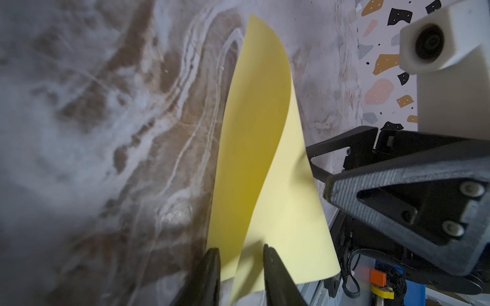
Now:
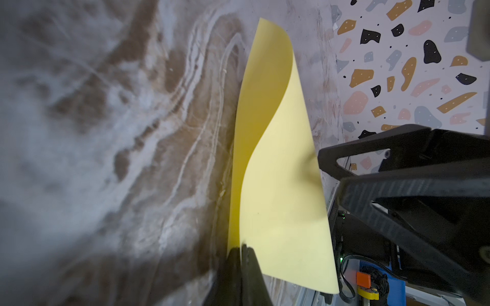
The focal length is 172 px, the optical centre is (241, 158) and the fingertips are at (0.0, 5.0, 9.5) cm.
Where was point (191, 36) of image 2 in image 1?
[187, 37]
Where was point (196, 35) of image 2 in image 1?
[192, 35]
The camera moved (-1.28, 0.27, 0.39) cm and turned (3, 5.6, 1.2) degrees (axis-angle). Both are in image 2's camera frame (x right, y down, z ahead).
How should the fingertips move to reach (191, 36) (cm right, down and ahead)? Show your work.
Match in image 1: (187, 37)
Lens distortion: small
With the camera's turn undone = (187, 37) rotated by (-3, -5.6, -1.2) degrees = (168, 47)
Parallax in x = 168 − 191 = -23 px
Pixels from centre = 168 − 241 = -73 px
Depth = (focal length × move right − pixels from centre × move ahead) ÷ parallax = (172 × (-1.28) − (-73) × 0.39) ÷ (-23) = (-220.16 − (-28.47)) ÷ (-23) = -191.69 ÷ (-23) = 8.3 cm
Right of the camera ≈ -2.4 cm
Down from the camera ≈ -5.6 cm
From the fingertips = (right, down, depth) − fingertips = (-2.4, -5.6, 8.3) − (0.0, 5.0, 9.5) = (-2.4, -10.6, -1.2) cm
Would closing now pinch that exact spot? no
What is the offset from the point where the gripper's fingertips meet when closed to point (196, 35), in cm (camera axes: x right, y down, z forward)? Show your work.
Match in image 1: (192, 35)
Lens distortion: small
With the camera's turn undone = (192, 35) rotated by (-3, -5.6, -1.2) degrees = (173, 46)
Parallax in x = 173 − 196 = -23 px
Pixels from centre = 173 − 241 = -68 px
Depth = (focal length × move right − pixels from centre × move ahead) ÷ parallax = (172 × (-1.28) − (-68) × 0.39) ÷ (-23) = (-220.16 − (-26.52)) ÷ (-23) = -193.64 ÷ (-23) = 8.4 cm
Right of the camera ≈ -2.2 cm
Down from the camera ≈ -5.7 cm
From the fingertips = (right, down, depth) − fingertips = (-2.2, -5.7, 8.4) − (0.0, 5.0, 9.5) = (-2.2, -10.7, -1.1) cm
Would closing now pinch that exact spot? no
